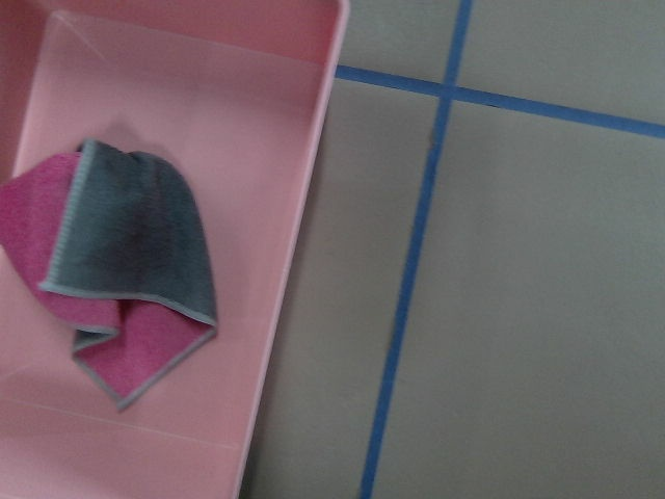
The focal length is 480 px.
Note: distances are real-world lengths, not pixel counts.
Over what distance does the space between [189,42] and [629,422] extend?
45.1 cm

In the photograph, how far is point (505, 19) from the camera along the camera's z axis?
0.369m

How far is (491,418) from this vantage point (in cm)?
37.4

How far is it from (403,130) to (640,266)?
0.212m

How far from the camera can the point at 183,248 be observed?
1.177ft

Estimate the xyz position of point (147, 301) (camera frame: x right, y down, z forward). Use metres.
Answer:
(-0.143, 0.041, 0.367)

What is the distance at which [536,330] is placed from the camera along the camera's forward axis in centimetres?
37.3

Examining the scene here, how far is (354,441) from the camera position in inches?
14.78

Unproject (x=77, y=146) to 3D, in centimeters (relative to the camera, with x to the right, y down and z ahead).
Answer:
(-19.8, -7.9, 37.1)

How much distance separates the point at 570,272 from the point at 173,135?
32.6 centimetres

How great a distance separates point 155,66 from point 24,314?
219 mm

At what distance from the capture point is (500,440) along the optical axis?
37.5 centimetres

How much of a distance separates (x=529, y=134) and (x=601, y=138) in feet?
0.182

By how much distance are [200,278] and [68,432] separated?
0.157 meters

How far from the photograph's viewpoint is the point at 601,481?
0.375m

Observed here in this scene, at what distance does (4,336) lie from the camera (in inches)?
14.74

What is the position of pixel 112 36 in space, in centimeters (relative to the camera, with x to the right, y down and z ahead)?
(-17.0, -16.2, 36.9)

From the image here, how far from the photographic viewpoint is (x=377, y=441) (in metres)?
0.375
